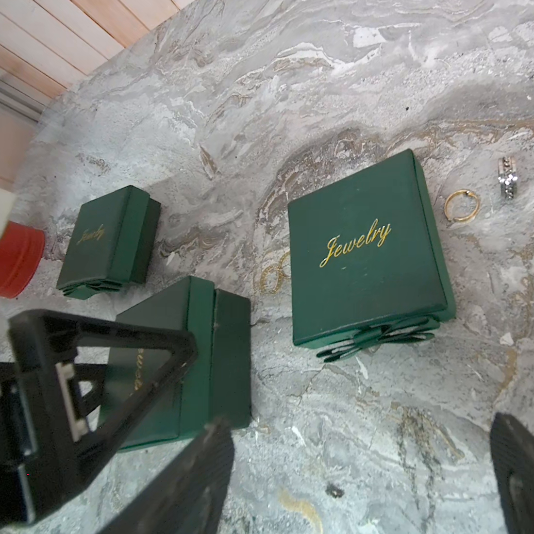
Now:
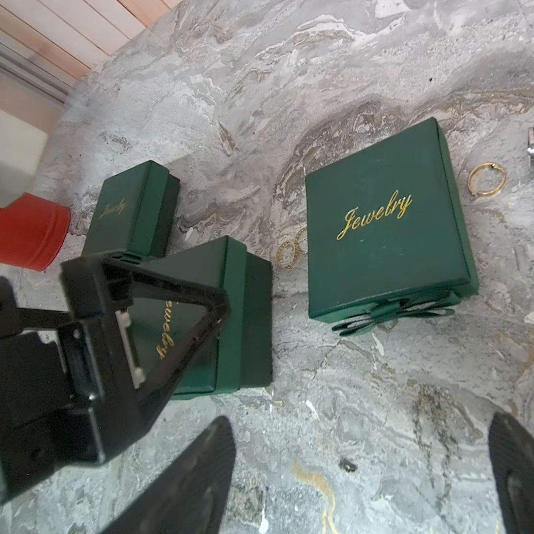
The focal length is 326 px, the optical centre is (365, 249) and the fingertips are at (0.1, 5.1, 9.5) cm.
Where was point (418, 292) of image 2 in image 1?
[398, 318]
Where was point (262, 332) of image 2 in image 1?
[233, 371]
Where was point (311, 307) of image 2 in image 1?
[295, 333]
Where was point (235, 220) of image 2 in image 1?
[218, 244]
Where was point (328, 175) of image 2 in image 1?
[310, 203]
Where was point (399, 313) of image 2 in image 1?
[382, 339]
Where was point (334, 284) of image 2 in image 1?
[317, 311]
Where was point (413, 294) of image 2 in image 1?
[394, 320]
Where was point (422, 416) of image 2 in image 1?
[406, 438]
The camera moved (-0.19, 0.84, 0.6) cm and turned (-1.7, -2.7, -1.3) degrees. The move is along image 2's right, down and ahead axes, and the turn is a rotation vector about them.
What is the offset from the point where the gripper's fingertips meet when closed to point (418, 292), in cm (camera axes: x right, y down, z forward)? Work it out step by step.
In image 1: (398, 318)
Lens distortion: small, but non-square pixels can throw off triangulation
Depth ~ 15.1 cm
Right of the camera = (x - centre x) * depth / focal length = (418 - 365) * 15.1 / 326 = 2.5 cm
Down from the camera = (y - centre y) * depth / focal length = (292 - 249) * 15.1 / 326 = 2.0 cm
From the fingertips = (right, down, depth) - fingertips = (2.5, 2.0, 15.1) - (0.1, 5.1, 9.5) = (2.4, -3.1, 5.6) cm
Between the fingers? no
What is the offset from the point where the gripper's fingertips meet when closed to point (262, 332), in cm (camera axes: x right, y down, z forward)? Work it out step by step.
In image 1: (233, 371)
Lens distortion: small, but non-square pixels can throw off triangulation
Depth ~ 21.7 cm
Right of the camera ~ -6.9 cm
Down from the camera ~ 5.2 cm
From the fingertips = (right, down, depth) - fingertips = (-6.9, 5.2, 21.7) - (0.1, 5.1, 9.5) = (-7.0, 0.1, 12.2) cm
Between the fingers? no
